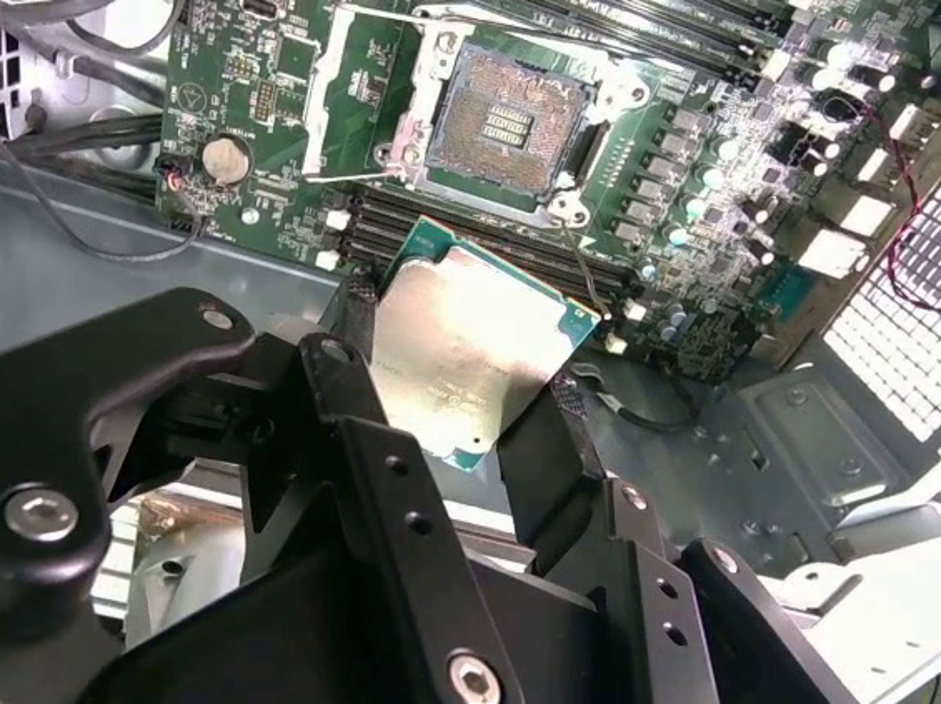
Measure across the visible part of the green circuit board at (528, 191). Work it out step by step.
Real size ≈ 29.8 cm
Opposite edges: (162, 191), (820, 191)
Size in pixels = 820 - 162 = 658 px
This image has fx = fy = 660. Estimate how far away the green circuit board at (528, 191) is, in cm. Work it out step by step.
Distance from the camera = focal length * real size / size in pixels = 660 * 29.8 / 658 = 29.9 cm
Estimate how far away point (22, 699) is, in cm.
5.7
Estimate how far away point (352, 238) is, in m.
0.308
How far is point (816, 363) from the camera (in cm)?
29.3
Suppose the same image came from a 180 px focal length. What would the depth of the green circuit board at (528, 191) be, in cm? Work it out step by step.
Distance from the camera = focal length * real size / size in pixels = 180 * 29.8 / 658 = 8.2 cm
